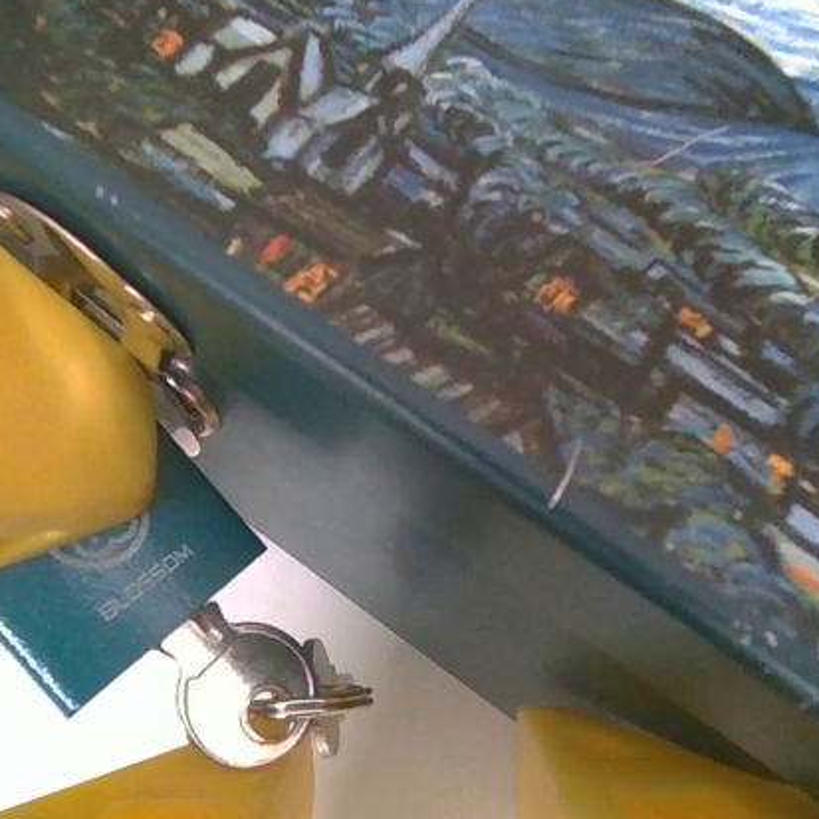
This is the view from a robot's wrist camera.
[request] On which side of the gripper does the hasp at column 90, row 296 appear in the picture, right or left?
[reply] left
[request] The direction from the key at column 238, row 701 to the hasp at column 90, row 296 in the image: down or up?
[reply] up
[request] From the camera's viewpoint, is the gripper to the left of the key at column 238, row 701?
[reply] No
[request] Tell me: which way should the gripper move sideways to line up with the padlock at column 108, row 584, left or right?
[reply] left
[request] vertically in the picture, does the hasp at column 90, row 296 go down or up to reach the padlock at column 108, row 584?
[reply] down
